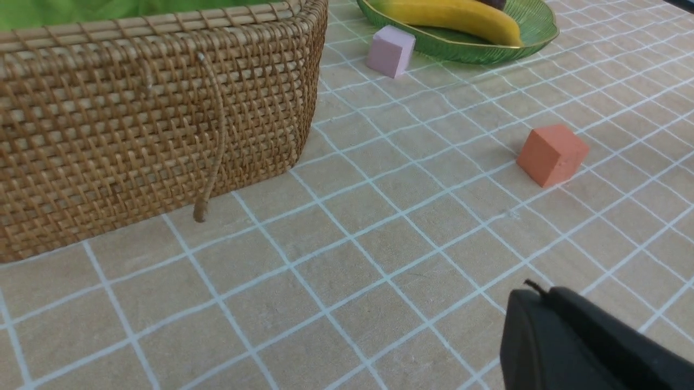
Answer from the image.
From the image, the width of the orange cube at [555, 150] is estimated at 52 mm.
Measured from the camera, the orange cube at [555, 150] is 402 mm away.
